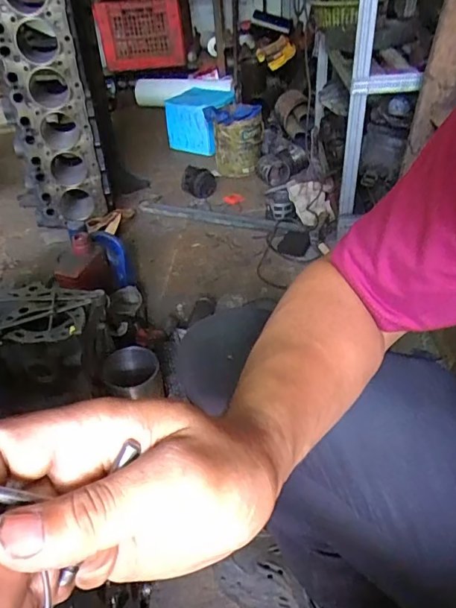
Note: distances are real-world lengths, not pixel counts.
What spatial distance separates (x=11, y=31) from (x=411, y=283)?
4.070 feet

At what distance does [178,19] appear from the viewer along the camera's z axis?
2.369m

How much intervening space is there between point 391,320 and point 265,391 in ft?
0.491

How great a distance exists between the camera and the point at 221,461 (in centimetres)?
17.7

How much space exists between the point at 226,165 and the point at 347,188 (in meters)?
0.548

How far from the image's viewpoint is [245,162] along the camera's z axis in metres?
1.674

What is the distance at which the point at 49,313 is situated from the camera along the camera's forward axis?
73.9 cm

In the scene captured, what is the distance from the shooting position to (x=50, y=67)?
3.881 feet

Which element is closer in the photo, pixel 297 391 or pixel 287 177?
pixel 297 391

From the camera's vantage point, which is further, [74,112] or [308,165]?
[308,165]

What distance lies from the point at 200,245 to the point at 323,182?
1.385ft

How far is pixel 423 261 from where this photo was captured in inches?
12.21

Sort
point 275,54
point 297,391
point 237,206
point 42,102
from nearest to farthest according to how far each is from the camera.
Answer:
1. point 297,391
2. point 42,102
3. point 237,206
4. point 275,54

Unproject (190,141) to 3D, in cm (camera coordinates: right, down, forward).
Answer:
(-14.3, -61.7, 184.7)

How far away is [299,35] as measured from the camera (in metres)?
2.215

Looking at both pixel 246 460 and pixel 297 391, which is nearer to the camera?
pixel 246 460

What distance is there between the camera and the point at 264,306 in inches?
45.12

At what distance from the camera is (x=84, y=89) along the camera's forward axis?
1.239m

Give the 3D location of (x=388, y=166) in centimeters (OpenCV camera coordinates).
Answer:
(39.8, -34.1, 120.1)

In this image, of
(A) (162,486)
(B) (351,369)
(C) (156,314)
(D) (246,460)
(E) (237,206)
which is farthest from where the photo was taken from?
(E) (237,206)

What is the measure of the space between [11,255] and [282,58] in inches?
58.81

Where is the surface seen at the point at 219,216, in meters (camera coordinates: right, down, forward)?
(-0.026, -0.267, 1.478)

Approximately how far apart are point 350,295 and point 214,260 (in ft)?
3.288
